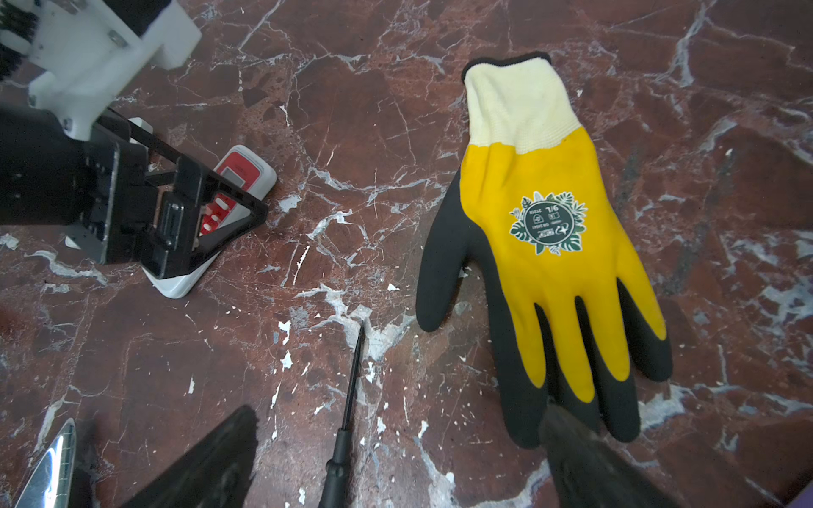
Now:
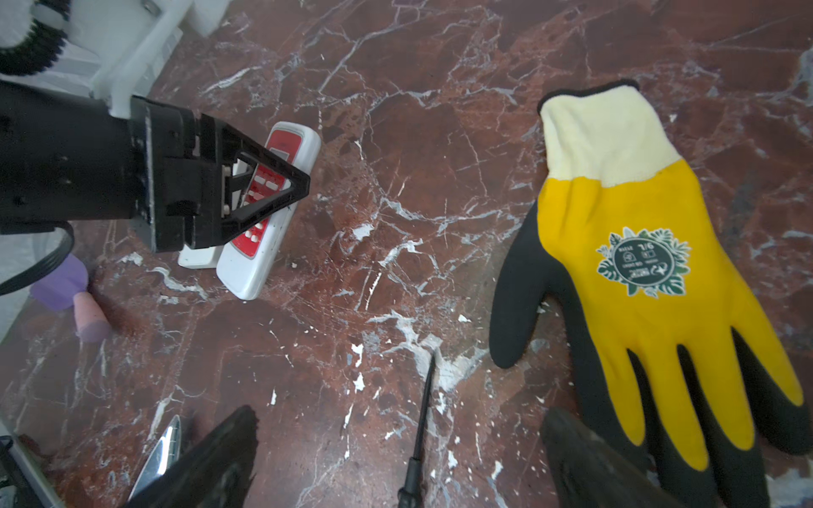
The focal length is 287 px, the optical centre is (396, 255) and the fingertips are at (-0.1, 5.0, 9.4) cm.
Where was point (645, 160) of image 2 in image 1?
[553, 128]
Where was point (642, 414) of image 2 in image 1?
[544, 360]
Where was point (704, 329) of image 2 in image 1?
[596, 281]
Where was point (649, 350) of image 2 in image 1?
[552, 303]
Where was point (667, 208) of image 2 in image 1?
[570, 173]
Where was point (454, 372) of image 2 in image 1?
[384, 340]
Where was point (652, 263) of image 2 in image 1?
[557, 224]
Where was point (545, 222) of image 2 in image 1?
[466, 188]
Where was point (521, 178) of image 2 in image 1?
[448, 148]
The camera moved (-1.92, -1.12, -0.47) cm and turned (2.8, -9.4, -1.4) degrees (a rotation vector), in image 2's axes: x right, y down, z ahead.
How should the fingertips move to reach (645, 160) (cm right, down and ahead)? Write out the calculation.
Same point in image 1: (553, 128)
Lens distortion: small
With the camera's turn undone = (553, 128) rotated by (-2.8, 9.4, 1.4) degrees = (620, 136)
Disparity in x = 620 − 645 = -25 px
Pixels from centre = 620 − 396 = 224 px
Depth = (focal length × move right − pixels from centre × move ahead) / disparity = (287 × (-1.92) − 224 × (-0.47)) / (-25) = (-551.04 − (-105.28)) / (-25) = -445.76 / (-25) = 17.8 cm
Right of the camera ≈ 15.5 cm
Down from the camera ≈ -5.6 cm
From the fingertips = (right, down, depth) − fingertips = (15.5, -5.6, 17.8) − (-0.1, 5.0, 9.4) = (15.6, -10.6, 8.4) cm
Between the fingers? no
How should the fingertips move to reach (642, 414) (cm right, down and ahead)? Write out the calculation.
Same point in image 1: (544, 360)
Lens distortion: small
With the camera's turn undone = (544, 360) rotated by (-2.8, 9.4, 1.4) degrees = (611, 393)
Disparity in x = 611 − 642 = -31 px
Pixels from centre = 611 − 396 = 215 px
Depth = (focal length × move right − pixels from centre × move ahead) / disparity = (287 × (-1.92) − 215 × (-0.47)) / (-31) = (-551.04 − (-101.05)) / (-31) = -449.99 / (-31) = 14.5 cm
Right of the camera ≈ 12.5 cm
Down from the camera ≈ 7.5 cm
From the fingertips = (right, down, depth) − fingertips = (12.5, 7.5, 14.5) − (-0.1, 5.0, 9.4) = (12.6, 2.5, 5.1) cm
Between the fingers? no
